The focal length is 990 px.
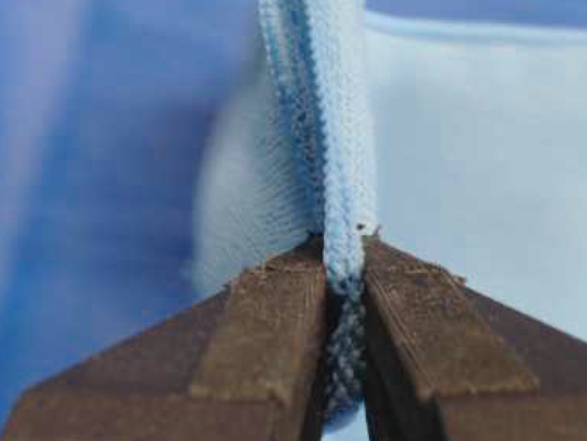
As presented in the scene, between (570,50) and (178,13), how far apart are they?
116 mm

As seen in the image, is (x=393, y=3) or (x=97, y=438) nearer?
(x=97, y=438)

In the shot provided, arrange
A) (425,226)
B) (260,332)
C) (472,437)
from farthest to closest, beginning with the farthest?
(425,226) > (260,332) > (472,437)

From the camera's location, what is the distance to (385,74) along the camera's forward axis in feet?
0.909

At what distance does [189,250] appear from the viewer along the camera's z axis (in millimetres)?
265

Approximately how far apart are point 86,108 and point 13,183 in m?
0.030

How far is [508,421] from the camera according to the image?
7.7cm

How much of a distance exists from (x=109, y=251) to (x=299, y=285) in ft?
0.495

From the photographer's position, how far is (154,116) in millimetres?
285

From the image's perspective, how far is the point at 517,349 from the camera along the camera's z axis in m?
0.096

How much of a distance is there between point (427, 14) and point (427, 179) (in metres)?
0.056

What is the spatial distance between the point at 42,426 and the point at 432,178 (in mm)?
194

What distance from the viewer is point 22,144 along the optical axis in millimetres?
288

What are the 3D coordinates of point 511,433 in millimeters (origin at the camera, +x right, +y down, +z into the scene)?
(17, 16, 76)

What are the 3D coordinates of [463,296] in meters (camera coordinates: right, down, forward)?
(0.020, 0.009, 0.116)

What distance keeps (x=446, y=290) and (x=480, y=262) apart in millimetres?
132

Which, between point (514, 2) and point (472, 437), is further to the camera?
point (514, 2)

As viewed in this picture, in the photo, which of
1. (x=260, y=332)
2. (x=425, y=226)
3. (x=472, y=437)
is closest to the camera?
(x=472, y=437)

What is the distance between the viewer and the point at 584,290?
24.3 centimetres

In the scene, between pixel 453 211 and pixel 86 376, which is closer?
pixel 86 376

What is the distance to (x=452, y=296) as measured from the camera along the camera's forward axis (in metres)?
0.117

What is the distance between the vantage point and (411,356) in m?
0.097

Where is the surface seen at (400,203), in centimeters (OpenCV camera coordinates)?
(2.8, -0.4, 25.9)
